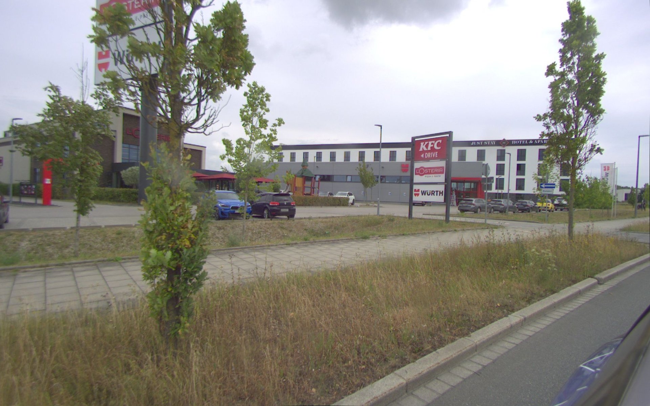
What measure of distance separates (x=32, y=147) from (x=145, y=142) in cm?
1857

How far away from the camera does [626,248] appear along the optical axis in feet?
29.3

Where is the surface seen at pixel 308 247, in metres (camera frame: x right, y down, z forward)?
(-0.29, 1.17, 8.52)

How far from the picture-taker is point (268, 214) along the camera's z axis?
1835 centimetres

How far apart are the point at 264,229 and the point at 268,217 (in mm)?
1730

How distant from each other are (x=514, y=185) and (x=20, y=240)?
83.2 metres

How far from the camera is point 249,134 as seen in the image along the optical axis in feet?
40.4

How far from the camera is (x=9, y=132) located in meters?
8.90

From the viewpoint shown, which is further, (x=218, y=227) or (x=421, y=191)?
(x=421, y=191)

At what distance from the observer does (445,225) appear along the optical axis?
14520mm

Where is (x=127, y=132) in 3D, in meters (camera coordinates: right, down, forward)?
(-21.05, -6.98, 36.55)

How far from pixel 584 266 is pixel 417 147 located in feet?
39.2

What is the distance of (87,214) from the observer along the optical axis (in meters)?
18.6

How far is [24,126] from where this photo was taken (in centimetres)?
915

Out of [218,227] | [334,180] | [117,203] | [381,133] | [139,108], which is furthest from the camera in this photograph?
[334,180]

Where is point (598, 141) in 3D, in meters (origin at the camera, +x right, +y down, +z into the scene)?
(8.01, -1.59, 9.68)

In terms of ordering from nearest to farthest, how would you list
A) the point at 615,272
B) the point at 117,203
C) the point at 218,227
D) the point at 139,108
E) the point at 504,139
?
the point at 139,108 → the point at 615,272 → the point at 218,227 → the point at 117,203 → the point at 504,139

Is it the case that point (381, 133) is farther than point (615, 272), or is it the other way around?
point (381, 133)

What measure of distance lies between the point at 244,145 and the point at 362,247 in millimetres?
6806

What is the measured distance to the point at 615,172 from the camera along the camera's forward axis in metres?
44.5

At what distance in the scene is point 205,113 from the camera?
3005mm

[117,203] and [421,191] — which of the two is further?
[117,203]

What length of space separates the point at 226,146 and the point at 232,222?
445 centimetres
